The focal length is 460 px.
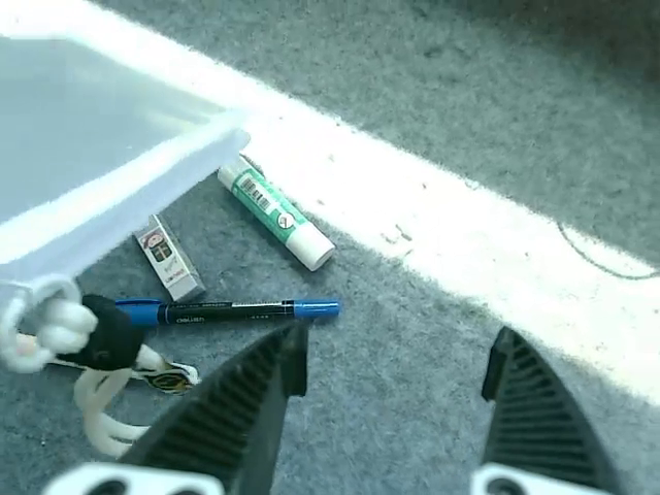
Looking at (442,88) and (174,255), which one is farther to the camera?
(442,88)

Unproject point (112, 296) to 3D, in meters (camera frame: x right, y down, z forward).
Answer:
(-0.131, 0.028, 0.268)

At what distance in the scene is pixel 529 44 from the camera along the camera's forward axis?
1.046ft

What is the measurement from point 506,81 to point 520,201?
3.35 inches

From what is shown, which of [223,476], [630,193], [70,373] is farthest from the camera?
[630,193]

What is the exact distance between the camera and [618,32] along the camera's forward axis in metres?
0.322

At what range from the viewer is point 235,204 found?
284mm

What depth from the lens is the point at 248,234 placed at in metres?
0.279

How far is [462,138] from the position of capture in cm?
29.9

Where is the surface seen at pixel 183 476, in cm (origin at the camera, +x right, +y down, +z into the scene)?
(-2.5, 3.6, 7.4)

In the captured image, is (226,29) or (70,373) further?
(226,29)

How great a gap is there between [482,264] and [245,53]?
20.8cm

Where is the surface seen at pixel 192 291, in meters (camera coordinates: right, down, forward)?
(-0.082, 0.024, 0.257)

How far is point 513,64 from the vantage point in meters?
0.314

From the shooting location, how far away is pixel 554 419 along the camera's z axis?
9.0 cm

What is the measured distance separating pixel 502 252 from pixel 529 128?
0.087 meters

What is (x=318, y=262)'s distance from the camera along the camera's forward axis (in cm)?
26.1

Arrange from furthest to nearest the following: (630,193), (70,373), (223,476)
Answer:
1. (630,193)
2. (70,373)
3. (223,476)

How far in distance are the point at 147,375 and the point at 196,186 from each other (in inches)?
4.49

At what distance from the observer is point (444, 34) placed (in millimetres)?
320

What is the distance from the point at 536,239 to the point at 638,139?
0.100 meters

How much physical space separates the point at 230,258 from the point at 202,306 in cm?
3.3

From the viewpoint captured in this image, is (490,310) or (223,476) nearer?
(223,476)
